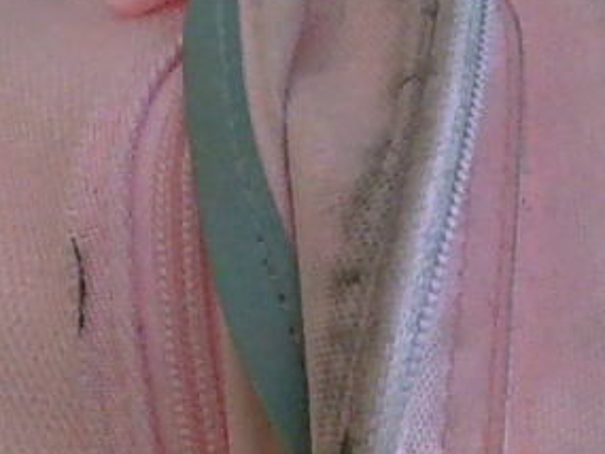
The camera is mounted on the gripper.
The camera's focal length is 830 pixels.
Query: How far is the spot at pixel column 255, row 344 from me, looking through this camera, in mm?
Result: Depth: 105 mm.
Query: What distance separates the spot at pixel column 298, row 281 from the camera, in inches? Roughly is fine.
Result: The spot at pixel column 298, row 281 sits about 4 in away.
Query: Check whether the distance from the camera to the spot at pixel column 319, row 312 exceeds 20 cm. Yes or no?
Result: no
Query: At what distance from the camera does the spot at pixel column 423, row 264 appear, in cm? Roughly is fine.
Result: 9 cm.
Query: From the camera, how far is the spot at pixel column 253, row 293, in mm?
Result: I'd estimate 107 mm.
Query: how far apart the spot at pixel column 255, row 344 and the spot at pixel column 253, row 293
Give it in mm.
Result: About 7 mm apart.
